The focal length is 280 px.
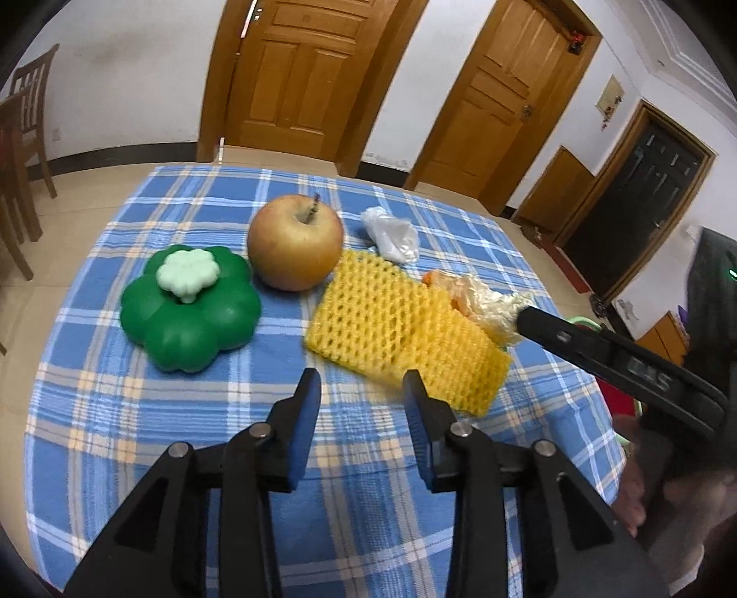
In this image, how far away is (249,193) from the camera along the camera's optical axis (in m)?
0.273

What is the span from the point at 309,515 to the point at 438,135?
1917mm

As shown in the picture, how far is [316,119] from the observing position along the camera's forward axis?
4.871ft

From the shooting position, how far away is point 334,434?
14.7 cm

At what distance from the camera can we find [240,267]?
0.172m

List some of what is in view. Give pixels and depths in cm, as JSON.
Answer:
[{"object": "tablecloth", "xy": [138, 414], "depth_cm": 10.9}]

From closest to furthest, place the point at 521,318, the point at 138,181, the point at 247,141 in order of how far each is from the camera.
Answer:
the point at 521,318 < the point at 138,181 < the point at 247,141

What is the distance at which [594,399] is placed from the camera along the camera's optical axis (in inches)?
9.62

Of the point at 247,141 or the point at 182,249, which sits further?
the point at 247,141

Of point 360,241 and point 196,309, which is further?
point 360,241

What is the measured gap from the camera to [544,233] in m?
2.445

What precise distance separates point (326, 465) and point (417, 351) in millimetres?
82

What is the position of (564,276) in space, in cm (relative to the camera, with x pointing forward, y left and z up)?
(198.6, -170.5, 23.9)

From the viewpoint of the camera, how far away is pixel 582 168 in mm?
1797

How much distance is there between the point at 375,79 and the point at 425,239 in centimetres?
146.5

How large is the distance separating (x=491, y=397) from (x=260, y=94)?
6.144ft

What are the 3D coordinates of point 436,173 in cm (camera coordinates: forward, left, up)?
(198.4, -55.0, 101.6)

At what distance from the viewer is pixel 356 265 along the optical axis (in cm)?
19.3
